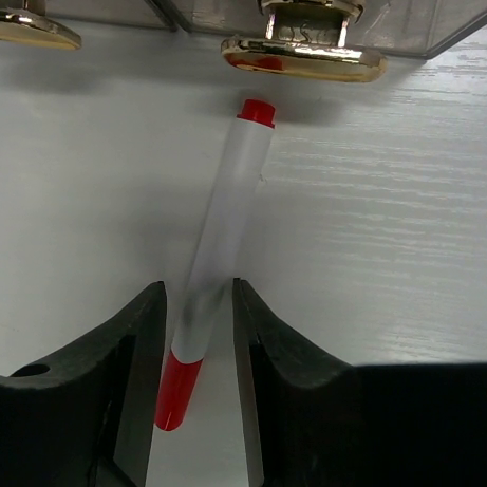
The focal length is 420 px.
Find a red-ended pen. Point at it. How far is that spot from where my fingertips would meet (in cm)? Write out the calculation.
Where the fingertips would meet: pixel (198, 291), depth ≈ 14.9 cm
Red-ended pen: pixel (247, 144), depth ≈ 13.9 cm
Forward = object depth − fingertip depth = 13.9 − 14.9 = -1.0 cm
Right of the fingertips ≈ 1.7 cm
Down from the fingertips ≈ -5.0 cm
Straight-line distance = √(forward² + right² + down²) = √((-1.0)² + 1.7² + (-5.0)²) = 5.4 cm
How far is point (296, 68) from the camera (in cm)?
10.3
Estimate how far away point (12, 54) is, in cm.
14.9
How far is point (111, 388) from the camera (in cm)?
7.2
